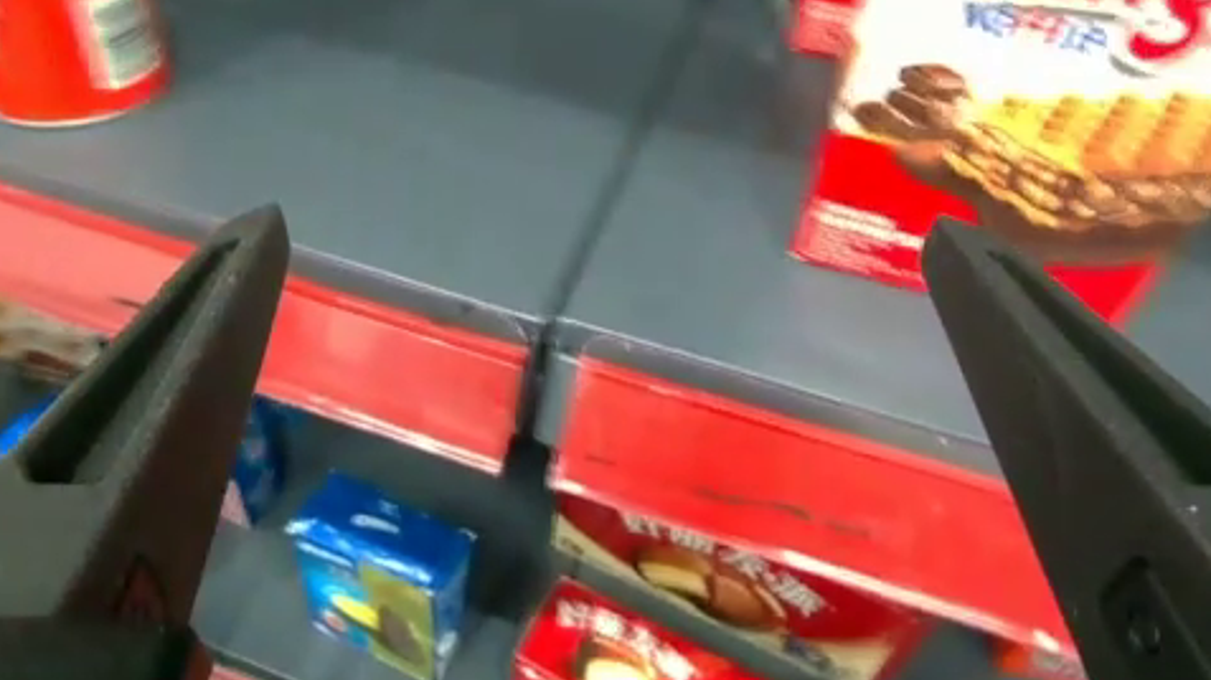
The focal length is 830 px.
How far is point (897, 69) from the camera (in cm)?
22.5
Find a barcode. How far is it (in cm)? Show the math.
Position in the image: (118, 11)
Edges: (93, 45), (154, 28)
Apparent size = √((154 - 93)² + (45 - 28)²) = 63 px
Real size ≈ 2.2 cm
Distance = focal length × real size / apparent size = 830 × 2.2 / 63 = 29.0 cm
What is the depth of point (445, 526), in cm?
51.1
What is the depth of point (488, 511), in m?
0.654
